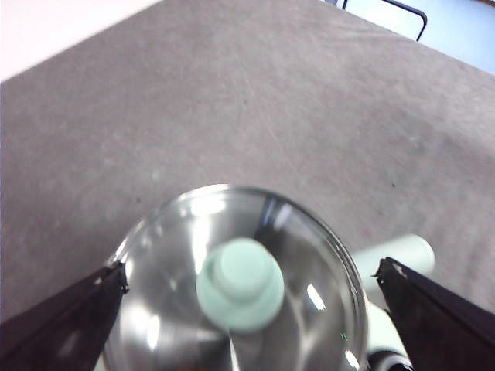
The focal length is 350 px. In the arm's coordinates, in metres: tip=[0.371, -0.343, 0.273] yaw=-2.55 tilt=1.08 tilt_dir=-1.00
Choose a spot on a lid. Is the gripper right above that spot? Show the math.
Lid: pixel (233, 287)
Going straight down, the gripper lands at: (247, 355)
Error right in the picture ≈ -0.009 m
Error up in the picture ≈ 0.021 m
Picture right, in the arm's axes = (cos(yaw), sin(yaw)) = (cos(-2.55), sin(-2.55)) = (-0.830, -0.558)
Picture up, in the arm's axes = (-sin(yaw), cos(yaw)) = (0.558, -0.830)
Move = error right * picture right + error up * picture up = -0.009 * (-0.830, -0.558) + 0.021 * (0.558, -0.830) = (0.019, -0.012) m
New position = tip + move = (0.371, -0.343) + (0.019, -0.012) = (0.390, -0.355) m
Length of the move = sqrt(0.019^2 + (-0.012)^2) = 0.022 m
Lined up (within 0.02 m)? 0.022 >= 0.02, so no
